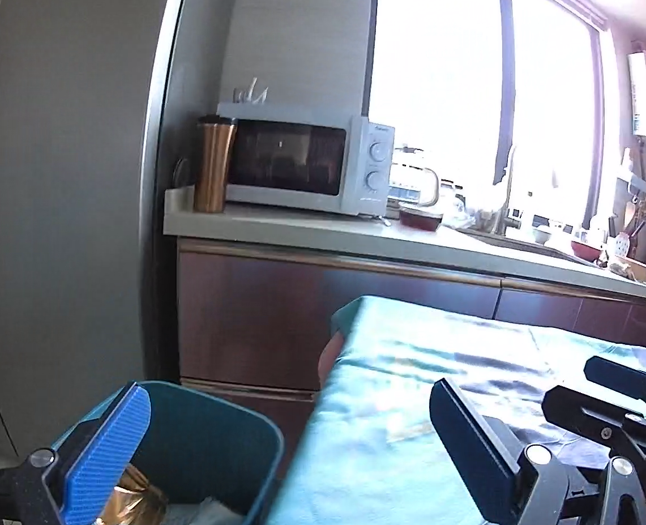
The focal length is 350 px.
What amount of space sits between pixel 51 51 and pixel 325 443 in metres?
0.758

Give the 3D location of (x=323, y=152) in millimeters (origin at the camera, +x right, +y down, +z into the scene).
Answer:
(5, -261, 801)

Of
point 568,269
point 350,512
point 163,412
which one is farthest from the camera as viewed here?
point 568,269

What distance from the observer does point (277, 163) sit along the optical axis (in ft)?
2.668

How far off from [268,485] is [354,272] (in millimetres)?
494

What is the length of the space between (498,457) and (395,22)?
1.560 metres

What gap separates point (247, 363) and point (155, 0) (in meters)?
0.755

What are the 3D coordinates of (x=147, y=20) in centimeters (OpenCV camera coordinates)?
(-28.7, -42.9, 43.8)

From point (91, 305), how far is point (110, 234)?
0.489ft

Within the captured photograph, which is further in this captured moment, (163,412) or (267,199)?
(267,199)

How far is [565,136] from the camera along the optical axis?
1.406m

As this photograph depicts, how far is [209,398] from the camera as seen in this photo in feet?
1.059

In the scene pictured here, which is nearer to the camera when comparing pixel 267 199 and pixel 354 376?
pixel 354 376

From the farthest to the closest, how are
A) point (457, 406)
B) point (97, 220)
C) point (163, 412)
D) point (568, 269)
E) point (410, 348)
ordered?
point (568, 269)
point (97, 220)
point (410, 348)
point (163, 412)
point (457, 406)

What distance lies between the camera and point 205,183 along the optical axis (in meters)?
0.668

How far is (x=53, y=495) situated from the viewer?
0.157 ft

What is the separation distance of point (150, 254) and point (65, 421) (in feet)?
1.614

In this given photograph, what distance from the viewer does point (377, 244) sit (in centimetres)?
68.4

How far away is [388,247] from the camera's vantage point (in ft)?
2.259

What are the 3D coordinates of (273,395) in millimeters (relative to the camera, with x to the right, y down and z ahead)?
(-108, 298, 742)

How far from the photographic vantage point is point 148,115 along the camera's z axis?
49.0 cm

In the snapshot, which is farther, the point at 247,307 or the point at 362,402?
the point at 247,307

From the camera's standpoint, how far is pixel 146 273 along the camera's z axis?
1.904ft
